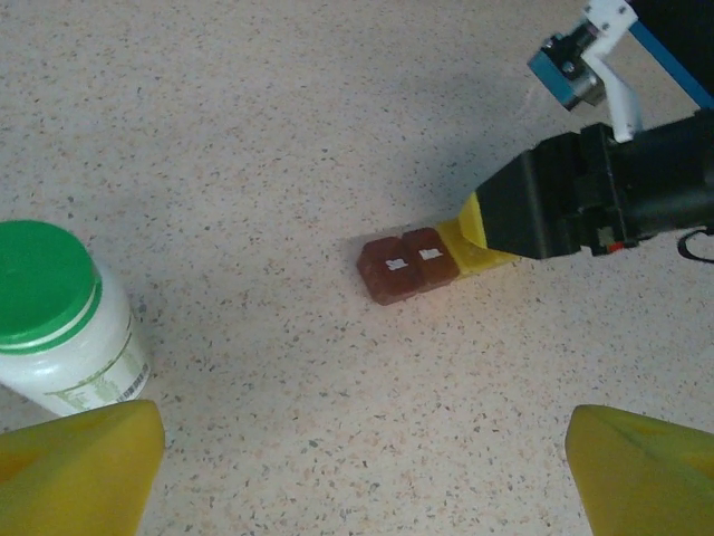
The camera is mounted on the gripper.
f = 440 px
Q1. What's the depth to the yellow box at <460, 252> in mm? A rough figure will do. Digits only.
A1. 284

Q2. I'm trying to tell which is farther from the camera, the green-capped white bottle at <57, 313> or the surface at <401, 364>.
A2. surface at <401, 364>

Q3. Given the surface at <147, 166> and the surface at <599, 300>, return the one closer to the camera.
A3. surface at <147, 166>

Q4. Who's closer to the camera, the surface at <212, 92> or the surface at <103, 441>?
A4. surface at <103, 441>

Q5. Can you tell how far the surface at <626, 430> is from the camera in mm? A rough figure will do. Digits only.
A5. 76

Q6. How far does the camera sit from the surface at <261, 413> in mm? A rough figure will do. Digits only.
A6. 228

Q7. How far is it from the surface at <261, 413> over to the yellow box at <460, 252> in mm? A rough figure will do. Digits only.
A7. 156

